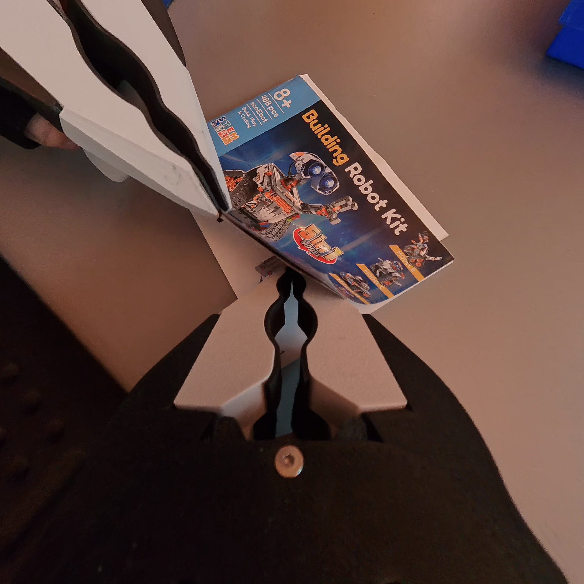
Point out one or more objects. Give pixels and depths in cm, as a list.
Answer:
- booklet cover (331,196): 16.8 cm
- table (442,95): 18.5 cm

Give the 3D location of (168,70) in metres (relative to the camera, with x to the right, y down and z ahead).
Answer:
(-0.055, -0.099, 0.109)

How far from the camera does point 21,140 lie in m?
0.11

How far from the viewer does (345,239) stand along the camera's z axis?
159mm

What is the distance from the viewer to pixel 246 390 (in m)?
0.07

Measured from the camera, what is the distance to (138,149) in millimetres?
100

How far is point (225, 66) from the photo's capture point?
0.21 m

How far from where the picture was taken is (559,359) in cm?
13.4

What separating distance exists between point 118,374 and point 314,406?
13.7 cm

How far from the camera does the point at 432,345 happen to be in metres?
0.14

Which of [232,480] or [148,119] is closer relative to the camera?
[232,480]

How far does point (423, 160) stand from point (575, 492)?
0.20 meters

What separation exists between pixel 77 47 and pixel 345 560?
166mm

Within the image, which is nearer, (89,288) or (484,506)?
(484,506)

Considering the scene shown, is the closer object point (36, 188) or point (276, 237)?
point (276, 237)

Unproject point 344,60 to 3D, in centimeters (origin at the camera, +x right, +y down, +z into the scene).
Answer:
(4.3, -19.0, 20.1)

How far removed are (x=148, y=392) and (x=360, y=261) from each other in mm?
129

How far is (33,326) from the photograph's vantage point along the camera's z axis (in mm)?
149
